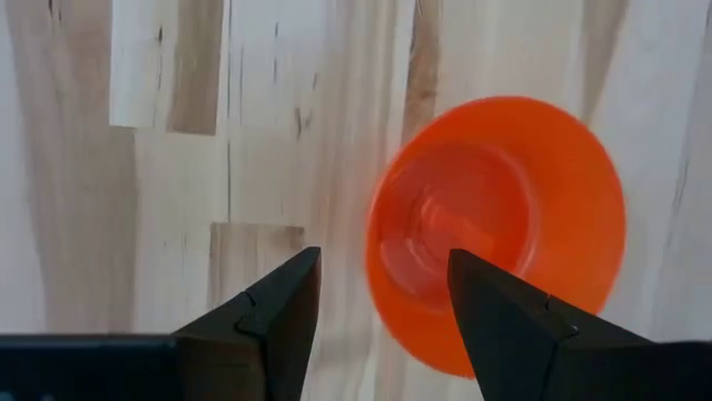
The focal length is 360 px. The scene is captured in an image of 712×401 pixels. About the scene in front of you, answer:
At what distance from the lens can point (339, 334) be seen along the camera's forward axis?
0.202 meters

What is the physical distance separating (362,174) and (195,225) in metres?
0.087

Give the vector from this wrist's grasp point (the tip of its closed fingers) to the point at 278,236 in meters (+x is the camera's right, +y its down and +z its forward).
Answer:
(-0.051, -0.002, 0.077)

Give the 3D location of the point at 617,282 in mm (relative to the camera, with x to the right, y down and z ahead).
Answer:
(173, 52, 238)

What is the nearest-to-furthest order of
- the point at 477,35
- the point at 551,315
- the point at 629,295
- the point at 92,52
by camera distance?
the point at 551,315 → the point at 92,52 → the point at 477,35 → the point at 629,295

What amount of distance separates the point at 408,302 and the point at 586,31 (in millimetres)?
183

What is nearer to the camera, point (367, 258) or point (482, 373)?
point (482, 373)

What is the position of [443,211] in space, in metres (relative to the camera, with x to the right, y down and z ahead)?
(0.046, 0.004, 0.196)

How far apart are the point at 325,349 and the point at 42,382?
178 millimetres

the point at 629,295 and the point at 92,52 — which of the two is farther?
the point at 629,295

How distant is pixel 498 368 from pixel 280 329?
0.046m

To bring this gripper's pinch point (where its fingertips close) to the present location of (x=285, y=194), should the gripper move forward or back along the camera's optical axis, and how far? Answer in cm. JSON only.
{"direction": "forward", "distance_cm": 7.4}

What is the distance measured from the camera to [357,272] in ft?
0.651

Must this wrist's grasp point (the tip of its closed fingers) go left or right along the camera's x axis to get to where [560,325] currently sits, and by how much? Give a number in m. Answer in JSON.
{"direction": "right", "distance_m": 0.024}

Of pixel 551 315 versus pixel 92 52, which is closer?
pixel 551 315

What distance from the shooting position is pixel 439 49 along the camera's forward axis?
0.615 feet

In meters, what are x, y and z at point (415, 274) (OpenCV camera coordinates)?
(0.031, 0.039, 0.197)

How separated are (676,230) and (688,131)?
0.065 m

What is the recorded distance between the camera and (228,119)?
0.566ft

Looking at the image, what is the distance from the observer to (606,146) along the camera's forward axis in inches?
8.61

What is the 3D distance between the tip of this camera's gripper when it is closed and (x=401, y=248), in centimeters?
8.6

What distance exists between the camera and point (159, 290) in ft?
0.585

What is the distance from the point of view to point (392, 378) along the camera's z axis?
214mm

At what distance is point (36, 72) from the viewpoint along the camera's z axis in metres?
0.154

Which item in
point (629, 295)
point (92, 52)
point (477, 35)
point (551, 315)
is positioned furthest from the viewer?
point (629, 295)

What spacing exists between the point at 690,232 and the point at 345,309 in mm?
242

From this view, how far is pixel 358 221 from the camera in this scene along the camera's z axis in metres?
0.194
